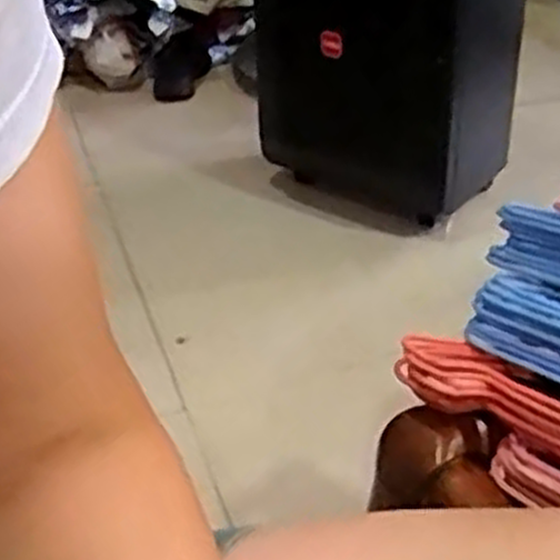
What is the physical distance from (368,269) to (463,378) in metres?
0.784

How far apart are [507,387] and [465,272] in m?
0.732

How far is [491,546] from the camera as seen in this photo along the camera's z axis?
0.342 meters

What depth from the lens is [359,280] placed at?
1.314 metres

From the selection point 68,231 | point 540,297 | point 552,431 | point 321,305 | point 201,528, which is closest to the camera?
point 68,231

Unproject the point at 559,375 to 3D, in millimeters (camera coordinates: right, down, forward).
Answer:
(168, 57, 523)

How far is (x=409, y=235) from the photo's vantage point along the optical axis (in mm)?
1334

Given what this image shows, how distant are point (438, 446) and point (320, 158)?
0.822 metres

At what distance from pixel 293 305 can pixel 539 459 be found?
84.0 centimetres

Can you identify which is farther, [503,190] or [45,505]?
[503,190]

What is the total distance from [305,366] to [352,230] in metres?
0.241

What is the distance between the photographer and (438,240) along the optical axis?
4.311ft

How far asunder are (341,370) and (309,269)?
7.61 inches

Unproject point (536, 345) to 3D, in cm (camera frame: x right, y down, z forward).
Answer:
(16.0, 4.0, 54.1)

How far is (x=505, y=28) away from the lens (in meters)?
1.330

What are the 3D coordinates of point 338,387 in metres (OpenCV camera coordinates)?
(0.083, 0.151, 1.244)

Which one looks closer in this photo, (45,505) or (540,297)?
(45,505)

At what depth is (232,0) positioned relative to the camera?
188.7 centimetres

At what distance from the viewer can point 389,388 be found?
3.958 ft

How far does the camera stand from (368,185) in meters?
1.287

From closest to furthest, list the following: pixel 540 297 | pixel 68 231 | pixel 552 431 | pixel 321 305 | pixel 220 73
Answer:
1. pixel 68 231
2. pixel 552 431
3. pixel 540 297
4. pixel 321 305
5. pixel 220 73

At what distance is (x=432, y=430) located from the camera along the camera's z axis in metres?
0.558

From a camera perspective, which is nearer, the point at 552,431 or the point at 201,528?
the point at 201,528
